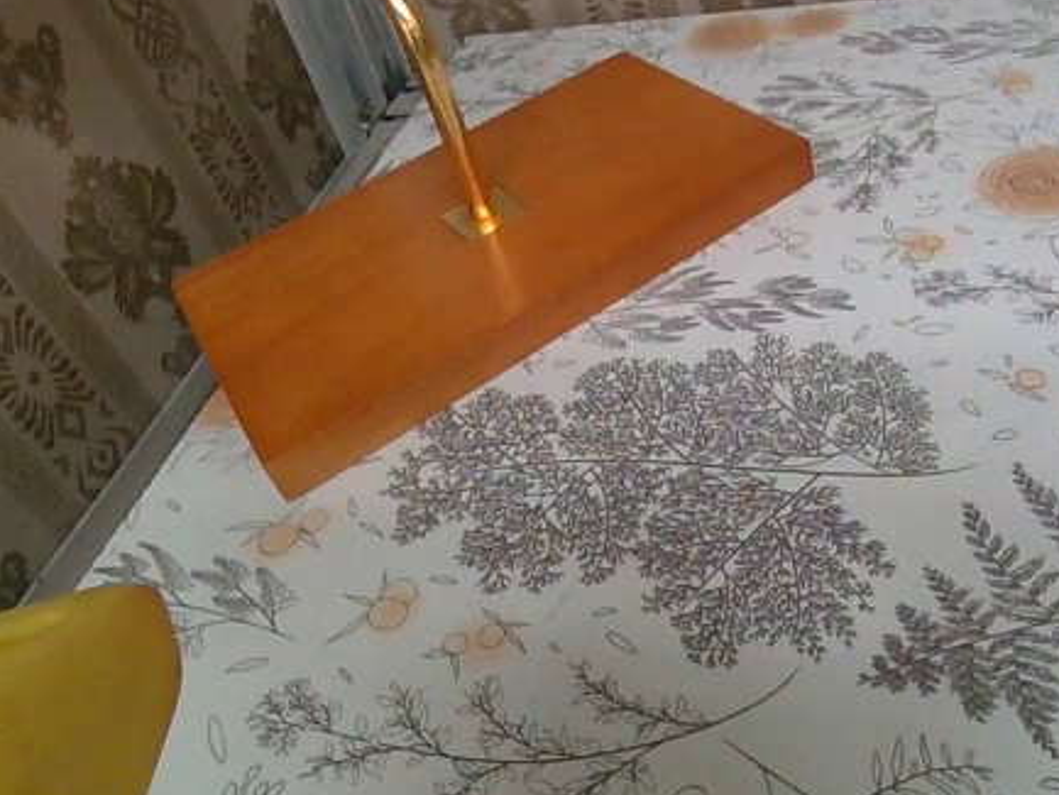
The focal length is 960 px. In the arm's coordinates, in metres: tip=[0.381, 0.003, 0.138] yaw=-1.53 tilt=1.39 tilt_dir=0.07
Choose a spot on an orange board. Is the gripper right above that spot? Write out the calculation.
Orange board: at (500, 262)
Spot straight below the gripper: below the image
Offset right in the image ~ -0.066 m
Offset up in the image ~ 0.210 m
Image right, in the arm's axes = (cos(yaw), sin(yaw)) = (cos(-1.53), sin(-1.53)) = (0.041, -0.999)
Image up, in the arm's axes = (-sin(yaw), cos(yaw)) = (0.999, 0.041)
Move = offset right * image right + offset up * image up = -0.066 * (0.041, -0.999) + 0.210 * (0.999, 0.041) = (0.207, 0.075) m
Goal = tip + move = (0.381, 0.003) + (0.207, 0.075) = (0.588, 0.078) m
Distance to move = sqrt(0.207**2 + 0.075**2) = 0.220 m
Lined up (within 0.02 m)? 0.220 >= 0.02, so no
